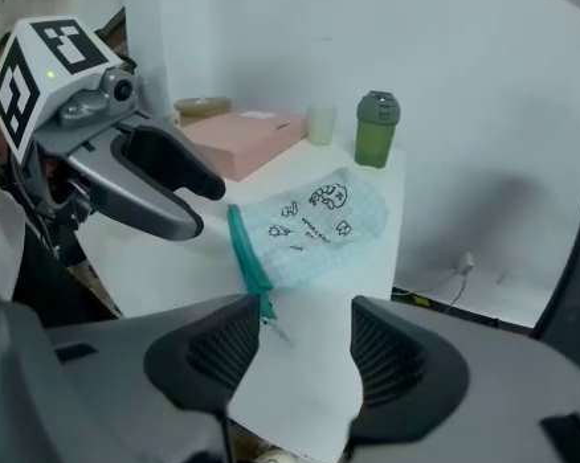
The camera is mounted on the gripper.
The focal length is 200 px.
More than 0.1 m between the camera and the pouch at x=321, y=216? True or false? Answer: True.
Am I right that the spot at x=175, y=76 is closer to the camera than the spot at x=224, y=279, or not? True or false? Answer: False.
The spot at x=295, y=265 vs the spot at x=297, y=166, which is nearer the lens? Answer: The spot at x=295, y=265.
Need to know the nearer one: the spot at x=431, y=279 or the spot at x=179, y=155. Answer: The spot at x=179, y=155.
